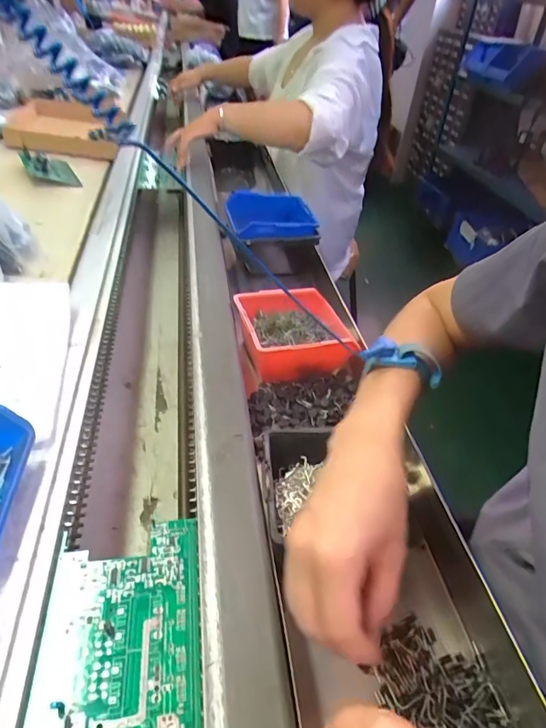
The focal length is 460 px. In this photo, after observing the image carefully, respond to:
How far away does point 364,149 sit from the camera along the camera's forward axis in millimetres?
1046

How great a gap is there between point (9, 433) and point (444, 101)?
272.8 cm

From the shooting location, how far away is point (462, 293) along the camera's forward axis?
37.8 cm

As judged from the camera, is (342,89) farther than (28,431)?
Yes

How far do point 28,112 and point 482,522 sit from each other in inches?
52.83

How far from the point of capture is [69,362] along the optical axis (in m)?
0.46

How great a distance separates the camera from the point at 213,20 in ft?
6.22

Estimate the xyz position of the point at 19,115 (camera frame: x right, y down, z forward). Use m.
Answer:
(-0.642, -0.629, 1.160)

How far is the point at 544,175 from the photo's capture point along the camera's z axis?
1.61m

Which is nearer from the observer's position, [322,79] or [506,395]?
[506,395]

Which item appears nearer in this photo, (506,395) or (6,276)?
(506,395)

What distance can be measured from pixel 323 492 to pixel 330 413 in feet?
0.73

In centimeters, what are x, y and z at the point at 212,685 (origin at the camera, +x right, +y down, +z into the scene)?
(-3.5, 18.5, 26.4)

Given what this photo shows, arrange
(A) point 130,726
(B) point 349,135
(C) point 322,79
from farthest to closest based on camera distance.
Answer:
1. (B) point 349,135
2. (C) point 322,79
3. (A) point 130,726

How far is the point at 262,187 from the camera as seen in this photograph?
47.05 inches

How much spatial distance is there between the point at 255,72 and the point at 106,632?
1.32 metres

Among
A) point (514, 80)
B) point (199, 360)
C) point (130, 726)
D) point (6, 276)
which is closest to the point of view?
point (130, 726)

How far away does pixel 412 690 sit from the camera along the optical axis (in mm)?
312

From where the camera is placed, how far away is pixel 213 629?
285 millimetres

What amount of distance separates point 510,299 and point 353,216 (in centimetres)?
97.8

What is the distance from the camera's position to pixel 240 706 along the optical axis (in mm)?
258

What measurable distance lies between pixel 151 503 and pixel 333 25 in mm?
1038

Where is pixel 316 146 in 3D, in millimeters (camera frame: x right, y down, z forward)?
(83, -414, 873)
